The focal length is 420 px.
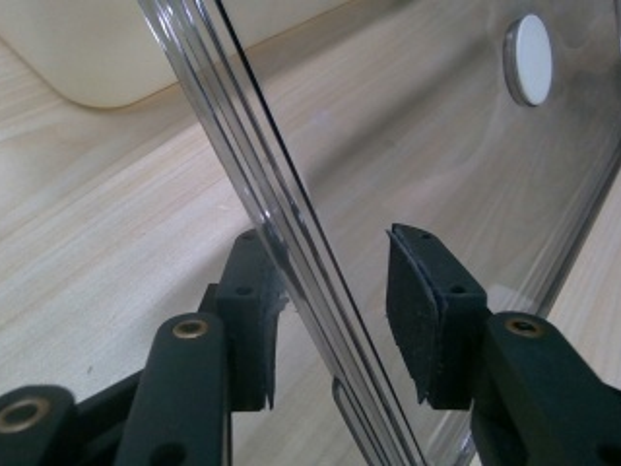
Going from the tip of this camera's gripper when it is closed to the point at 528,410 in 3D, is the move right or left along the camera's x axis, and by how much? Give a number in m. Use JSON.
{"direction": "right", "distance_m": 0.024}

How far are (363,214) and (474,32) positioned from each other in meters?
0.21

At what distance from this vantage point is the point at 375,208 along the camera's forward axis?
0.676 ft

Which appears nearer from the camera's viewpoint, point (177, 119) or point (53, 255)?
point (53, 255)

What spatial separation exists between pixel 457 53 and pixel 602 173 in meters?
0.12

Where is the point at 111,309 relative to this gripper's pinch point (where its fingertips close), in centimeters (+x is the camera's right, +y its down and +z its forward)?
(-7.7, 2.0, 3.5)

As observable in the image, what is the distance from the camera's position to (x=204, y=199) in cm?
18.3

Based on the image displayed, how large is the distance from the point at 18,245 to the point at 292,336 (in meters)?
0.11

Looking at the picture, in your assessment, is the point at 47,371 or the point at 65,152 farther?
the point at 65,152

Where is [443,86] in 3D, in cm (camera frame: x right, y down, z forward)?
(8.5, -9.4, 27.3)

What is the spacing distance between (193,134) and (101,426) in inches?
6.26

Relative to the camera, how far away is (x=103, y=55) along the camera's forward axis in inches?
6.41

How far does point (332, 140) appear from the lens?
221 millimetres

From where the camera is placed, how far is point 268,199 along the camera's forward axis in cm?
7.8

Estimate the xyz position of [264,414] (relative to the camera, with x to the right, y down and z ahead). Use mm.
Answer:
(-16, 63, 146)

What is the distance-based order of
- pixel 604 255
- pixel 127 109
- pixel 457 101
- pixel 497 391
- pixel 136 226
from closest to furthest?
pixel 497 391 < pixel 136 226 < pixel 127 109 < pixel 604 255 < pixel 457 101

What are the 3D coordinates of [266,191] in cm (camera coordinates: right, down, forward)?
(-0.8, -0.8, 7.8)

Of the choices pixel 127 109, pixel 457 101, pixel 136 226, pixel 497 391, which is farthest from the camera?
pixel 457 101

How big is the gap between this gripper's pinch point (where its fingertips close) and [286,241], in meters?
0.04

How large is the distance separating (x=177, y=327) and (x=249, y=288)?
14mm

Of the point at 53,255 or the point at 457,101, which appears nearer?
the point at 53,255

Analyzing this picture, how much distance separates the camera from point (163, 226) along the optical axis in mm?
171

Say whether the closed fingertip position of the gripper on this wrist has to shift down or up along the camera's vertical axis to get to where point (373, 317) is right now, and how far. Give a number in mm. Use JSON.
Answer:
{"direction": "down", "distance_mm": 28}

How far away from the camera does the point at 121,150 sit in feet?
0.60

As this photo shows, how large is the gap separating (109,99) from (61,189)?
0.153ft

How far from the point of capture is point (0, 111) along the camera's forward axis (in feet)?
0.58

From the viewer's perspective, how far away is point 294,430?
0.15 meters
